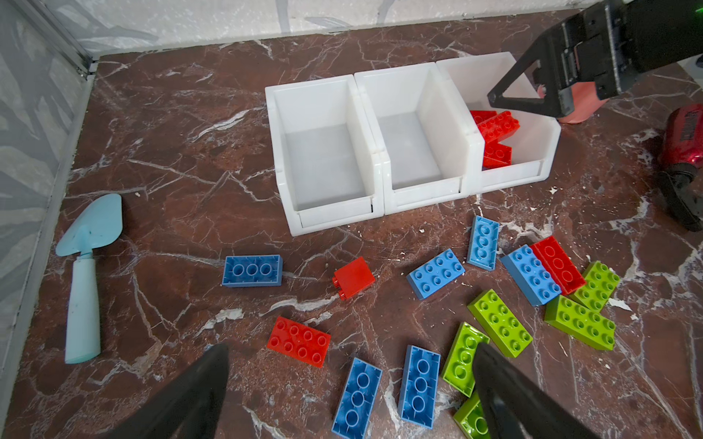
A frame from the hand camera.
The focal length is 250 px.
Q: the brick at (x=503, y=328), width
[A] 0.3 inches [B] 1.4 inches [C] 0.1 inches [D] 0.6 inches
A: B
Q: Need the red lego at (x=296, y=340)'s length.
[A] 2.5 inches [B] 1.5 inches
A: A
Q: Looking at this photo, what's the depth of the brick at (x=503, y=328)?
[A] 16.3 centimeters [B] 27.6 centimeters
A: B
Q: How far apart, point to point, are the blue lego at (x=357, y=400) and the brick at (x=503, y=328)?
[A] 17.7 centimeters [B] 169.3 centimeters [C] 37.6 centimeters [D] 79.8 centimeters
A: A
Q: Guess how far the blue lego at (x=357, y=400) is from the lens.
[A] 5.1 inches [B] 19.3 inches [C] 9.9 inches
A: C
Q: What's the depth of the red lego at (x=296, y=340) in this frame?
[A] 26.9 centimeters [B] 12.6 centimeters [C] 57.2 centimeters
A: A
